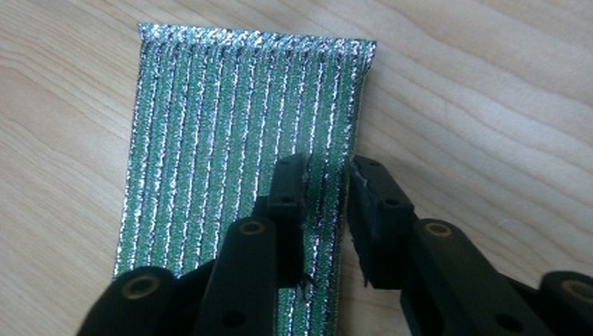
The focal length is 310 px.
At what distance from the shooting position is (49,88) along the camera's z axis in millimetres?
143

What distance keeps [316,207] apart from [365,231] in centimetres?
2.3

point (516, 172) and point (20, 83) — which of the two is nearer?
point (516, 172)

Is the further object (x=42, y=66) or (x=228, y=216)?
(x=42, y=66)

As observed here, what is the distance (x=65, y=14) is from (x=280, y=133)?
0.13m

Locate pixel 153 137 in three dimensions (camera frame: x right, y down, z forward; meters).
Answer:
(-0.051, -0.011, 0.108)

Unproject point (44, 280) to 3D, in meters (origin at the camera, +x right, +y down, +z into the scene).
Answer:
(-0.117, 0.052, 0.140)

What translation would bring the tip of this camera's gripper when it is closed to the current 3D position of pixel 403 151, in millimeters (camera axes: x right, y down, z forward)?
(33, -13, 6)

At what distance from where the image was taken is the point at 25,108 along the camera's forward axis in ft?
0.47

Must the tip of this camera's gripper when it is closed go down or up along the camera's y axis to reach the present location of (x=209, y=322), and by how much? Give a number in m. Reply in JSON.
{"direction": "down", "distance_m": 0.018}

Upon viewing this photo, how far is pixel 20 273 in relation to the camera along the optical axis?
142 millimetres

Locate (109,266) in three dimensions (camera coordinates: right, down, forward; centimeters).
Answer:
(-8.3, 4.4, 13.5)

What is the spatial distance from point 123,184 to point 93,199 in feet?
0.06

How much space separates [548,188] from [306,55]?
0.10 meters

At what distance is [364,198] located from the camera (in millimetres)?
81

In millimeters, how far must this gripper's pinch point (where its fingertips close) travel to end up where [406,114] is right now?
44

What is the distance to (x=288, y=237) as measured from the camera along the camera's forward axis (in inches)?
2.96

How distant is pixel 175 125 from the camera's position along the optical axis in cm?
10.7

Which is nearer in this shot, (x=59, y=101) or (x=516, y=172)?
(x=516, y=172)

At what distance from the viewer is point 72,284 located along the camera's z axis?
13.8 centimetres

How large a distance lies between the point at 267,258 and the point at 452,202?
8.5cm

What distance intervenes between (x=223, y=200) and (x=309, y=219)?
30 mm

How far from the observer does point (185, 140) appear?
0.11 meters

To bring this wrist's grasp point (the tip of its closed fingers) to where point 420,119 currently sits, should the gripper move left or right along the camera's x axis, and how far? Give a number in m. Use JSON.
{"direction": "right", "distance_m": 0.039}

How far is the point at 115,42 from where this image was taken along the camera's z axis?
0.456ft
